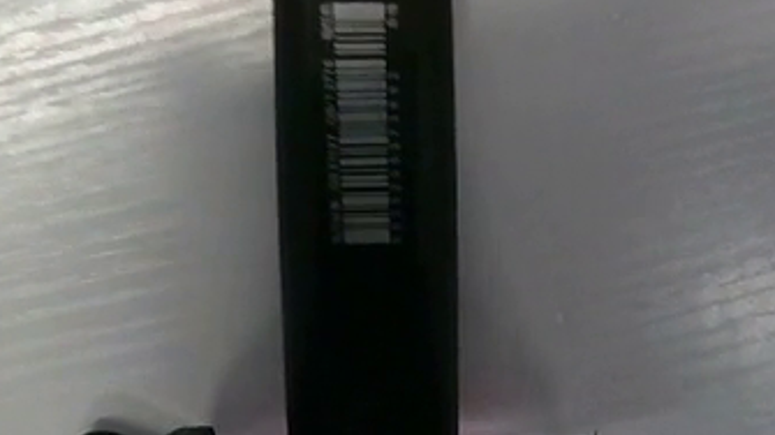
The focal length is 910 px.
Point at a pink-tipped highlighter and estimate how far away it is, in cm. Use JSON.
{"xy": [364, 33], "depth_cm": 11.8}
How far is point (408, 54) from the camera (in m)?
0.120
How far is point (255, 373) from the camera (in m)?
0.152
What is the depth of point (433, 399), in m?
0.139
